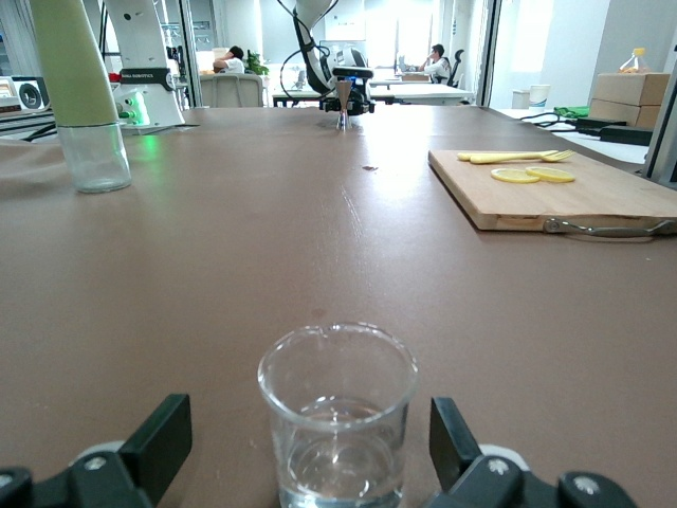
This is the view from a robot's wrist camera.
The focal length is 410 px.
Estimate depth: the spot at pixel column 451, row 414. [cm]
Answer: 13.4
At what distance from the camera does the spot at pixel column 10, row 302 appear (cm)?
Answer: 27.6
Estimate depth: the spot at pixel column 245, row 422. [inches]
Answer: 7.1
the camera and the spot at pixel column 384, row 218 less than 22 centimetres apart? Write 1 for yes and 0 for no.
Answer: 0
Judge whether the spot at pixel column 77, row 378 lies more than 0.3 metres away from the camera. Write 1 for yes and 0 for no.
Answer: 0
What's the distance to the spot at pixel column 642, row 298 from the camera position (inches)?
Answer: 10.8
